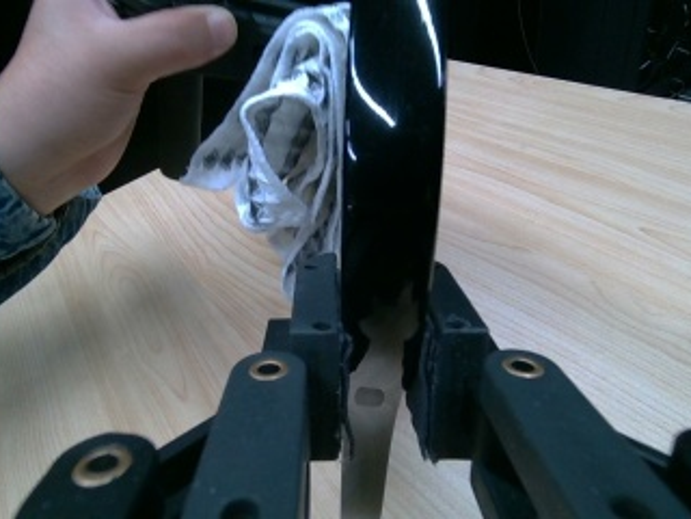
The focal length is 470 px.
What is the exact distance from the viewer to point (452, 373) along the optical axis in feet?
0.254

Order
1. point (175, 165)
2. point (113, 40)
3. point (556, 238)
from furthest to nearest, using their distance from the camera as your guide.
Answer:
point (556, 238)
point (175, 165)
point (113, 40)

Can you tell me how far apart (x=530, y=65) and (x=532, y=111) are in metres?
1.193

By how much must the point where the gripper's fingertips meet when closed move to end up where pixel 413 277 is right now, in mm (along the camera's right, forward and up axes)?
(6, -35, 3)

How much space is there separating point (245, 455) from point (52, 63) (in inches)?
8.16

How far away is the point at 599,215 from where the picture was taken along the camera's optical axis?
329 millimetres

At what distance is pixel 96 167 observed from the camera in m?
0.226

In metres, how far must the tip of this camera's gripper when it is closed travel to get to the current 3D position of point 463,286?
0.202

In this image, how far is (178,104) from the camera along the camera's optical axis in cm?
25.0

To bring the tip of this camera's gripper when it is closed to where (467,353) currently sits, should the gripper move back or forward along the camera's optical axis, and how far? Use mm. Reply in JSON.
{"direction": "back", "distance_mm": 36}

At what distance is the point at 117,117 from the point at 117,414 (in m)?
0.174

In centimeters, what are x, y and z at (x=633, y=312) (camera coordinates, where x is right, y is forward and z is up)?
(15.9, 26.4, -2.9)

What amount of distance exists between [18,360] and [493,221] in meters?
0.357

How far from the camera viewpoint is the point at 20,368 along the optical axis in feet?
1.045

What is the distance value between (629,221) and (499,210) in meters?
0.083

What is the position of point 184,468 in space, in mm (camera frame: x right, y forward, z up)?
(-22, 63, -28)

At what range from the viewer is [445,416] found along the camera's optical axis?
80 millimetres

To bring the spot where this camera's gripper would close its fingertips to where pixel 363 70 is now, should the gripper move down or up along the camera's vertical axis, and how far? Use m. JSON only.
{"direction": "up", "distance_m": 0.034}

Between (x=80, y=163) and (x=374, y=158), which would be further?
(x=80, y=163)

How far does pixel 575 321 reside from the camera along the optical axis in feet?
0.875

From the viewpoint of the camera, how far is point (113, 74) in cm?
19.2

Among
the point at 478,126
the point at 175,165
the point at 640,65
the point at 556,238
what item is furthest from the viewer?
the point at 640,65

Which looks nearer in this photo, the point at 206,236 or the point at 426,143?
the point at 426,143

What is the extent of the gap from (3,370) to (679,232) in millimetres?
464

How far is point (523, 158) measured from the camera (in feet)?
1.316

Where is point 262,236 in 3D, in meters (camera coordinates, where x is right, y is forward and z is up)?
(-0.068, 0.384, 0.019)
